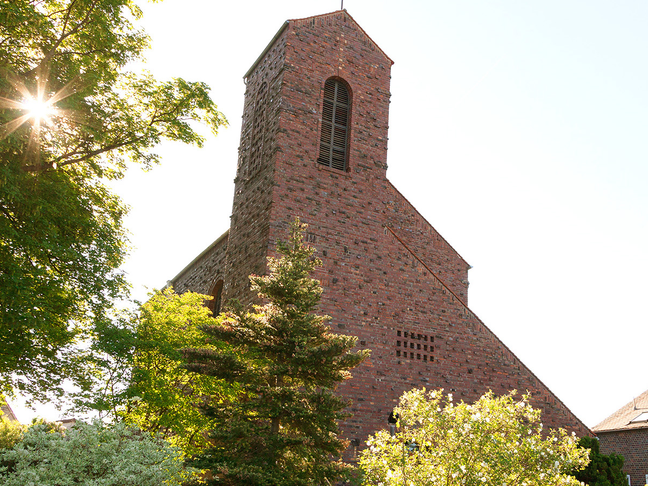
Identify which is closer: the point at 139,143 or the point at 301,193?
the point at 139,143

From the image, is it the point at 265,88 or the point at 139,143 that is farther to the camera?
the point at 265,88

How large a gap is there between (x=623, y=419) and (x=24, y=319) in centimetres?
2890

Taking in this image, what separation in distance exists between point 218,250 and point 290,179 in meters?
7.47

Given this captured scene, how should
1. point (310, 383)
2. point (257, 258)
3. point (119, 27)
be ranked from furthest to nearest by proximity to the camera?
point (257, 258) → point (119, 27) → point (310, 383)

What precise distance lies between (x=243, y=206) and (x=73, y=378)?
8071mm

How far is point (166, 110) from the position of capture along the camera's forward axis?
15.7m

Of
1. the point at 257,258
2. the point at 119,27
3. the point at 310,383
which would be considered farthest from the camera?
the point at 257,258

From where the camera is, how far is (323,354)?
39.5 feet

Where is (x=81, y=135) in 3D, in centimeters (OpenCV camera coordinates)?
(-615, -272, 1477)

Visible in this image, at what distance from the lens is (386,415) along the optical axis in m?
17.5

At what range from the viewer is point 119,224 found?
1670 centimetres

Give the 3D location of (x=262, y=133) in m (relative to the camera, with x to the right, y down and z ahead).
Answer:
(-2.16, -3.81, 20.53)

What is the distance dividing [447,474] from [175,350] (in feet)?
26.3

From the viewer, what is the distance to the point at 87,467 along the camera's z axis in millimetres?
10784

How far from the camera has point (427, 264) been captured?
2392 centimetres

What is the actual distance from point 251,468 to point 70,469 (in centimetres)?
327

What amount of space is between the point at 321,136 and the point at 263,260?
509 cm

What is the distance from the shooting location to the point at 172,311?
1816cm

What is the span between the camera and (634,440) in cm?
2838

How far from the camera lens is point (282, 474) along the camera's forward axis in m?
11.3

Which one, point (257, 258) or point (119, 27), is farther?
point (257, 258)

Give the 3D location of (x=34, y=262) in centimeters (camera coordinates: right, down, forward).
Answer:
(-761, 52, 1522)
